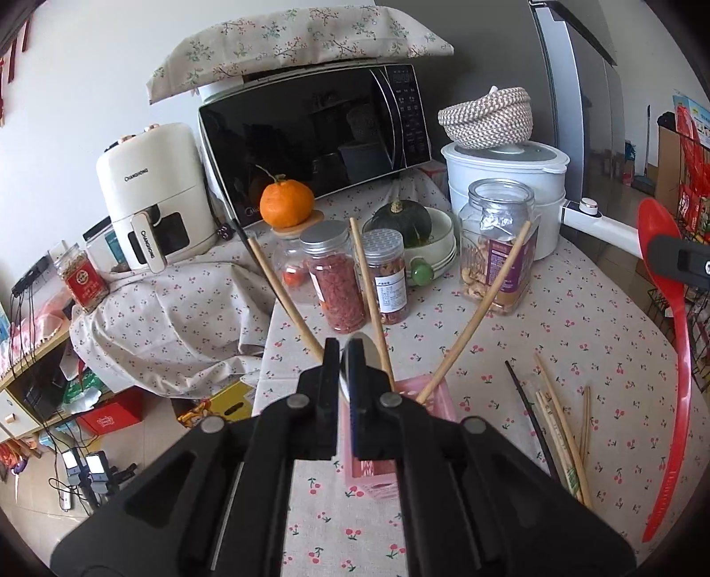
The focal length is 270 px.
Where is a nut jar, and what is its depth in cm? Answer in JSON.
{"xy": [326, 245], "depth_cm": 29.8}
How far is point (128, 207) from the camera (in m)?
0.393
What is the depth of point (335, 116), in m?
0.446
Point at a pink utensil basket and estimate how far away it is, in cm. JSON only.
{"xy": [376, 477], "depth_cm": 13.1}
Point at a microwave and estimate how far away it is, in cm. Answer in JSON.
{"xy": [336, 127], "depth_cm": 45.8}
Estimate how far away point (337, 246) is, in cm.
30.4
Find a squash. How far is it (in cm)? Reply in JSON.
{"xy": [408, 217], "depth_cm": 39.7}
